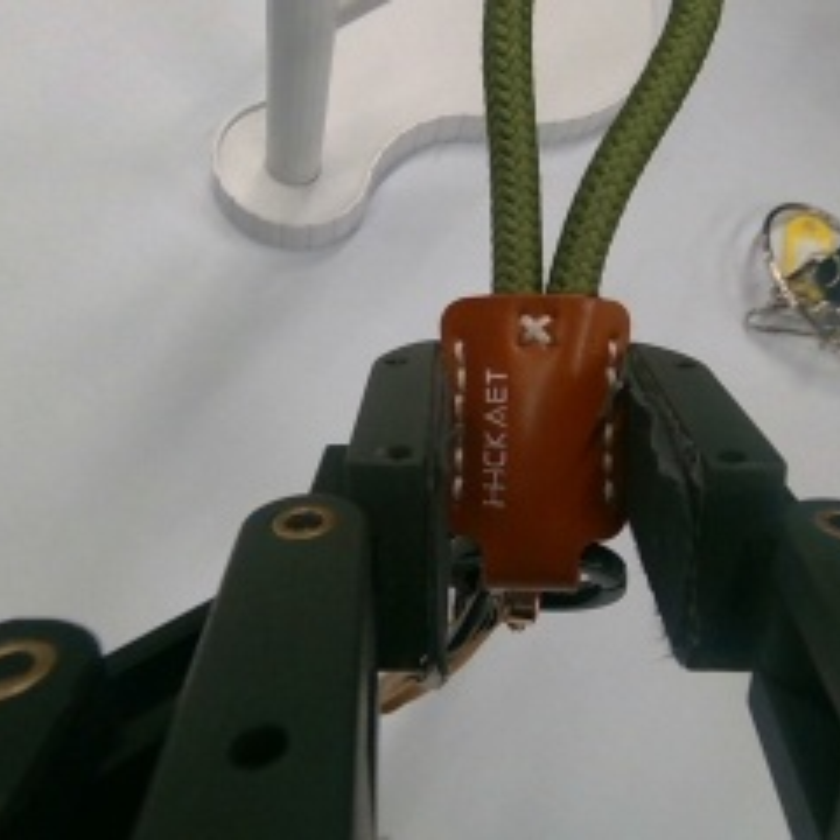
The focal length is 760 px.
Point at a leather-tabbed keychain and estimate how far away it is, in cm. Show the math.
Position in the image: (530, 344)
Endpoints: (535, 295), (535, 589)
Size in the image = 589 - 295 = 294 px
Actual size ~ 3.6 cm
Depth = focal length * actual size / size in the image = 760 * 3.6 / 294 = 9.3 cm
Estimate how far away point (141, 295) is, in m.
0.264
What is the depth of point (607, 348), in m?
0.096
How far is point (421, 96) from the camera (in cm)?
30.8
